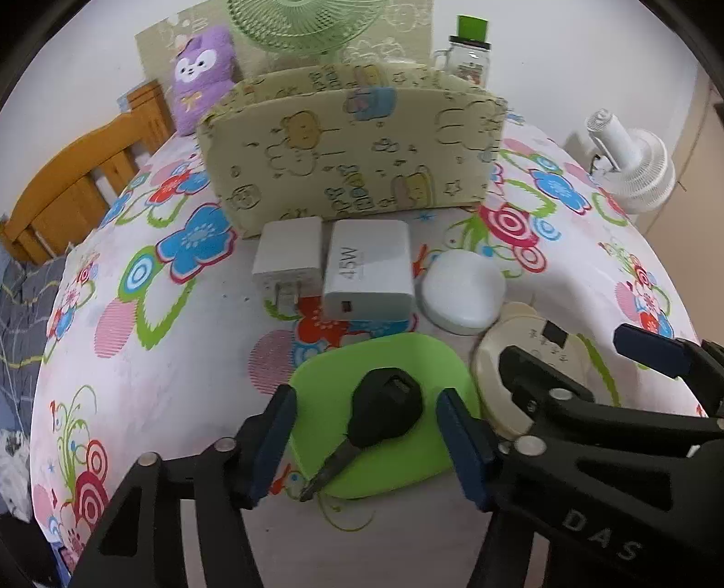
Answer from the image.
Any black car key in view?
Yes
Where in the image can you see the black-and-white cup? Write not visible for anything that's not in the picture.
not visible
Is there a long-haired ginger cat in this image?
No
